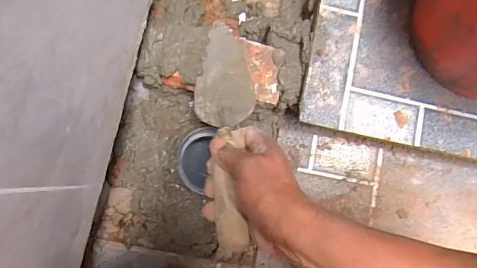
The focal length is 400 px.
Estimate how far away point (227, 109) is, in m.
0.450
